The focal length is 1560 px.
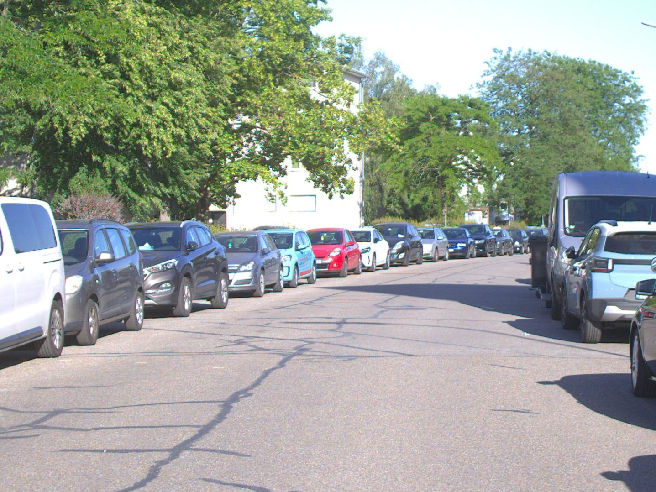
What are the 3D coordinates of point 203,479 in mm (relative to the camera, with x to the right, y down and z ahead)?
(-728, 1359, 9190)

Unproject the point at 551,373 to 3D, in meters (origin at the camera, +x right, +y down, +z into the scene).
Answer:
(2.29, 1.29, 15.98)

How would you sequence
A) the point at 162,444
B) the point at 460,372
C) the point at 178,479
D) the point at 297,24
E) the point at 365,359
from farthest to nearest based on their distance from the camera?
the point at 297,24 > the point at 365,359 > the point at 460,372 > the point at 162,444 > the point at 178,479

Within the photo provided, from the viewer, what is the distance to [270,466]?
9598 millimetres

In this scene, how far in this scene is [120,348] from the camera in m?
19.4

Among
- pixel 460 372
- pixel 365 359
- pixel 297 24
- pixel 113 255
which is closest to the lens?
pixel 460 372

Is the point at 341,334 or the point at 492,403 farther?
the point at 341,334

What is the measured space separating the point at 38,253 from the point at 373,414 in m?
6.20

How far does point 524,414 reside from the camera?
1243 cm

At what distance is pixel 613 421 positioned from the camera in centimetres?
1213

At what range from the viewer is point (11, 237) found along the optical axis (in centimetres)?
1665

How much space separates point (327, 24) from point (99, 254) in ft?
153

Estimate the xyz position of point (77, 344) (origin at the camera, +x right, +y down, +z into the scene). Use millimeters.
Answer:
(-3239, 1265, 20304)

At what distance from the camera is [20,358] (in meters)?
18.2

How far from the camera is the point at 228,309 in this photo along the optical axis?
2792 centimetres

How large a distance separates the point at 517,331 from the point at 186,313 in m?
7.11

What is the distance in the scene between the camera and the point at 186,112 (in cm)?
5501

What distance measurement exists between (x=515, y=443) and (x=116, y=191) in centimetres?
4406

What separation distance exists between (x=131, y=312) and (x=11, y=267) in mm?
5696

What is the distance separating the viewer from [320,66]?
225 feet

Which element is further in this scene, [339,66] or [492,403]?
[339,66]

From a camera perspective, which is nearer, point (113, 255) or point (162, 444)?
point (162, 444)

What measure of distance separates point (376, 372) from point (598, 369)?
8.07 feet
